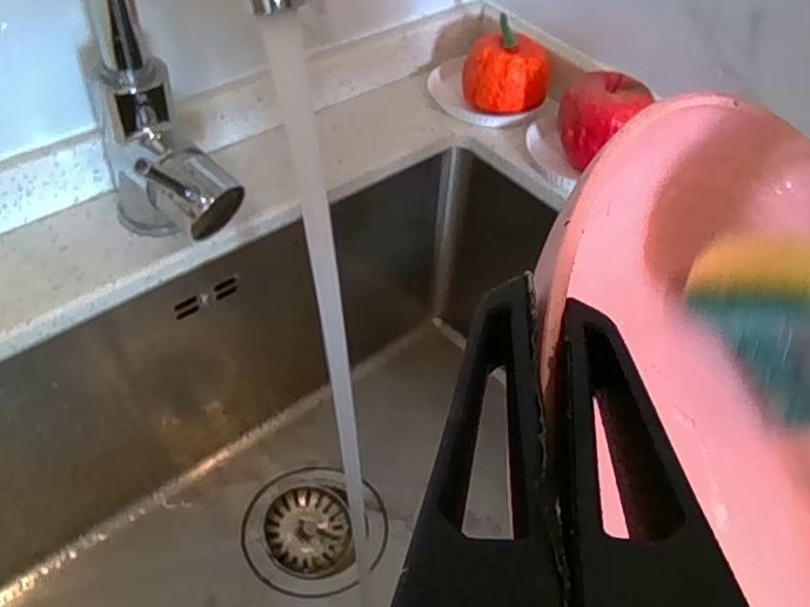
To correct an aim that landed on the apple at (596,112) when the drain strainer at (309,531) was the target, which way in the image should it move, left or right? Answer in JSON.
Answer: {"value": "left"}
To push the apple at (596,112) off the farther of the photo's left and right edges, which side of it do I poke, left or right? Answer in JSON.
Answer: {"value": "right"}
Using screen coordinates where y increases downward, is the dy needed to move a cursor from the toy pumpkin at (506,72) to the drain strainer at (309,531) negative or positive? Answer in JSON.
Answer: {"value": "positive"}
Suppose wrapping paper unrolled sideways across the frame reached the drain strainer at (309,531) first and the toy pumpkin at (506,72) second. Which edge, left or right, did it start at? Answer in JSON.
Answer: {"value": "left"}
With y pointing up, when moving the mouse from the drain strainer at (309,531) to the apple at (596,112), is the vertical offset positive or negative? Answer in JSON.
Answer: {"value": "positive"}
